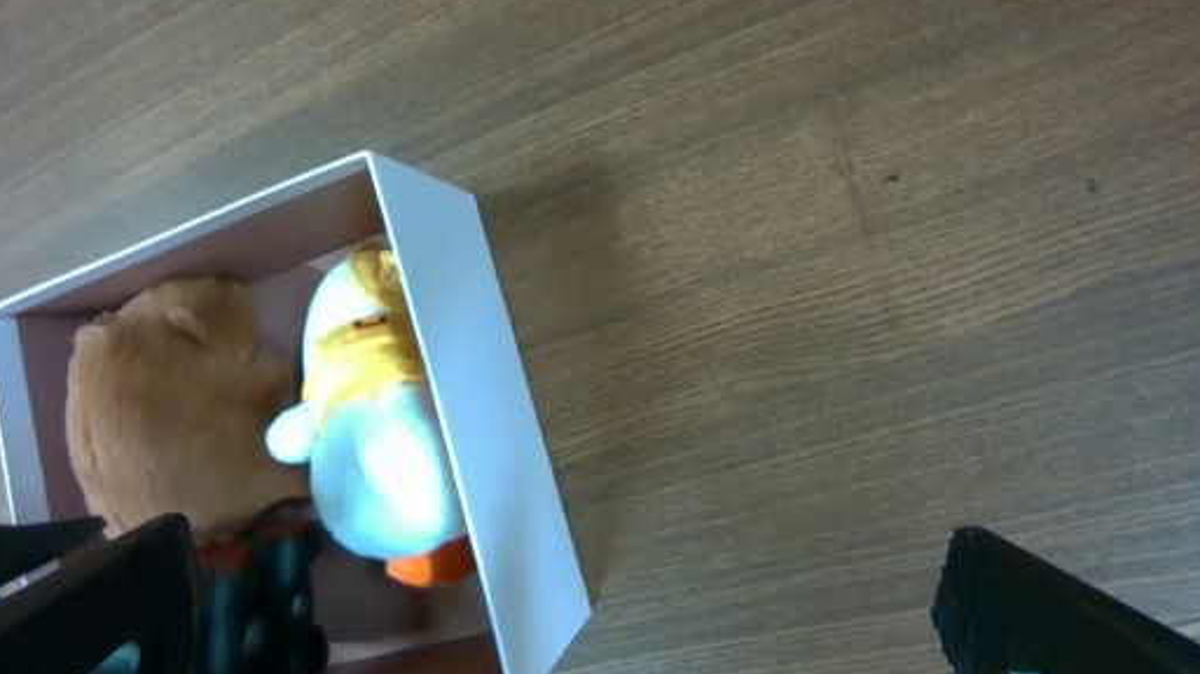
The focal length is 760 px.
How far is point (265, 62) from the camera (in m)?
0.386
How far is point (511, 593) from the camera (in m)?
0.257
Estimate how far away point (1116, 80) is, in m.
0.284
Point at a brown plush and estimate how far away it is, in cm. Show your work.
Pixel: (181, 391)
Edge pixels: (166, 284), (196, 538)
Size in pixels = √((196 − 166)² + (538 − 284)²) = 256 px
True size ≈ 10.2 cm
Depth = focal length × true size ÷ size in pixels = 760 × 10.2 ÷ 256 = 30.3 cm
